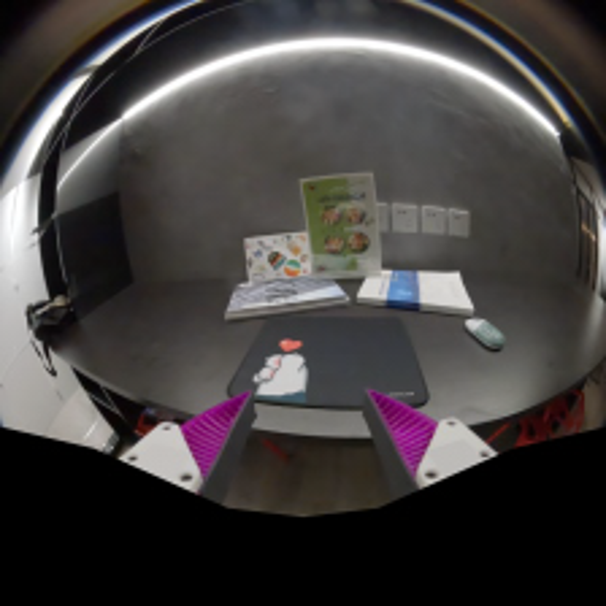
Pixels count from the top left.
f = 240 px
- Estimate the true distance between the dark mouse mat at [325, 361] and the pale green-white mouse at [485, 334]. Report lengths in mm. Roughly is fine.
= 325
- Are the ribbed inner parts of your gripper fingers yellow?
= No, the ribbed parts of my gripper fingers are purple-magenta.
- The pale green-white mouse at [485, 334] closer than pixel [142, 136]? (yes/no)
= Yes.
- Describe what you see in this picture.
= Your two gripper fingers point towards a dark desk holding a mat, a computer mouse, two stacks of papers or booklets, a patterned card and an upright green and white sign, with a grey wall and a strip of light behind.
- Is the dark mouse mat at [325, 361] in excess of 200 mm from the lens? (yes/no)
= Yes.
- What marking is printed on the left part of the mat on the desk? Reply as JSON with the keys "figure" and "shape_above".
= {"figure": "white cartoon animal", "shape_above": "red heart"}
